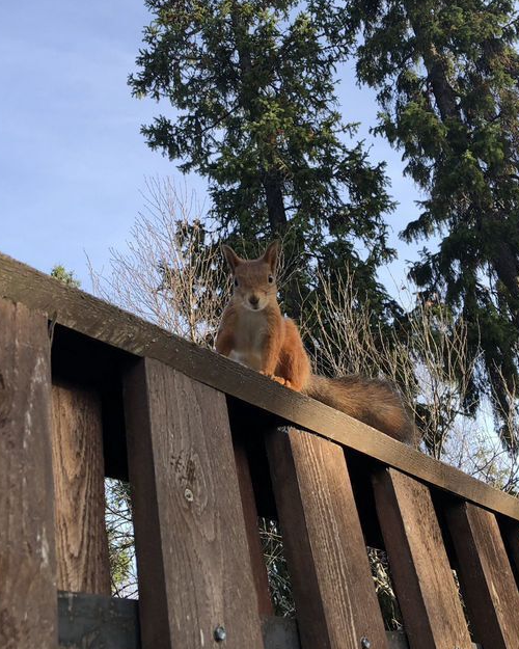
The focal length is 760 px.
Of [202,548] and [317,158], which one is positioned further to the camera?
[317,158]

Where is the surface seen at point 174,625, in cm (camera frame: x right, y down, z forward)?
(-11, 40, 103)

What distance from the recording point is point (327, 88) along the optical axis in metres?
16.0

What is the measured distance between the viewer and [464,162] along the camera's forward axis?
14.3 meters

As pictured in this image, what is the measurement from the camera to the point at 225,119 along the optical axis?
15699 mm

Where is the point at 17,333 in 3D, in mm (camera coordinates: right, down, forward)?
(-325, 12, 1018)

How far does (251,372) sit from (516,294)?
45.6 ft

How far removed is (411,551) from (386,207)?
45.1 ft

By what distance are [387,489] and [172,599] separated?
0.85 metres

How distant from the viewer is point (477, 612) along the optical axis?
198cm

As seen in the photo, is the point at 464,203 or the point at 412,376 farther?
the point at 464,203

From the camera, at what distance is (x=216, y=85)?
1595 cm

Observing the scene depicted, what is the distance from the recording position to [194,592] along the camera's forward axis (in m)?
1.09

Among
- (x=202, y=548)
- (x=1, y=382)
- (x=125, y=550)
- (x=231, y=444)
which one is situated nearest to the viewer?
(x=1, y=382)

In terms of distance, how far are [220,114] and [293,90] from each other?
160cm

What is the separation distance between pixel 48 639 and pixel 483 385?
519 inches

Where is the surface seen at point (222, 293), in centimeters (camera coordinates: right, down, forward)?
(-58, -50, 1198)

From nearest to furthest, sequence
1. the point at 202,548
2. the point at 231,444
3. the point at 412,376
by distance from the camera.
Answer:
the point at 202,548
the point at 231,444
the point at 412,376

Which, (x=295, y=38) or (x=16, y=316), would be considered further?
(x=295, y=38)

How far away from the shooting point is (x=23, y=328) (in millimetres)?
1032

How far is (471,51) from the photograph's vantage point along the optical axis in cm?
1576

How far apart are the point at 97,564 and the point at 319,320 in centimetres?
1031

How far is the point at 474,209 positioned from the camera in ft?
49.9
